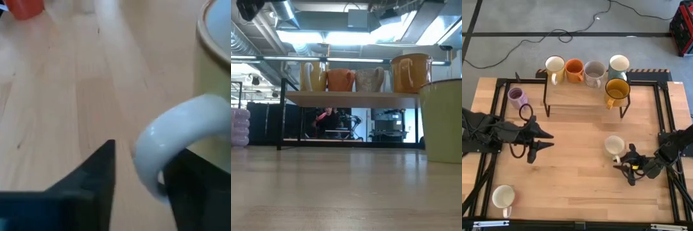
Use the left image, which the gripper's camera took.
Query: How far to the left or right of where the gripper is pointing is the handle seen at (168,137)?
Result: 0.8cm to the right.
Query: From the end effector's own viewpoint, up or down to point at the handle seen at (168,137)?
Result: Up.
